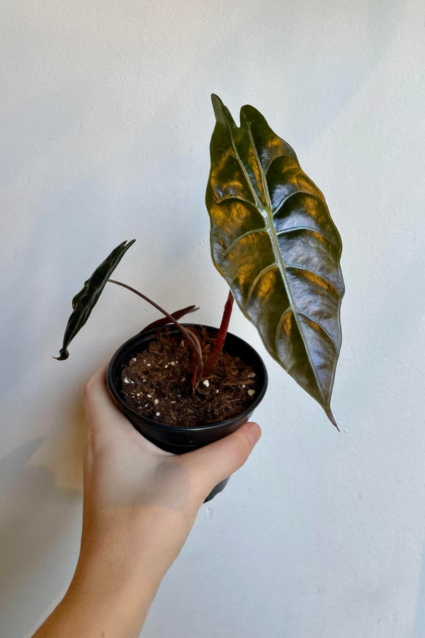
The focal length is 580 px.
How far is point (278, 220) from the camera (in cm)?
32.5
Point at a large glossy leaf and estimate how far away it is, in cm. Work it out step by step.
Pixel: (277, 249)
Edge pixels: (214, 96), (333, 422)
Span in the image = √((333 − 214)² + (422 − 96)²) = 347 px
Actual span ≈ 18.9 cm
Depth = focal length × actual span / span in the image = 580 × 18.9 / 347 = 31.6 cm
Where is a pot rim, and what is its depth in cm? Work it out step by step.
Pixel: (183, 428)
Edge pixels: (106, 377), (265, 393)
Span in the image = √((265 − 106)² + (393 − 377)²) = 160 px
Actual span ≈ 10.8 cm
Depth = focal length × actual span / span in the image = 580 × 10.8 / 160 = 39.1 cm
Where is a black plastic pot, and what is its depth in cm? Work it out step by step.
Pixel: (177, 433)
Edge pixels: (106, 381), (251, 415)
Span in the image = √((251 − 106)² + (415 − 381)²) = 149 px
Actual span ≈ 10.1 cm
Depth = focal length × actual span / span in the image = 580 × 10.1 / 149 = 39.3 cm
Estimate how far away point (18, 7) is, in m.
0.42
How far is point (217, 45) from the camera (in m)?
0.42
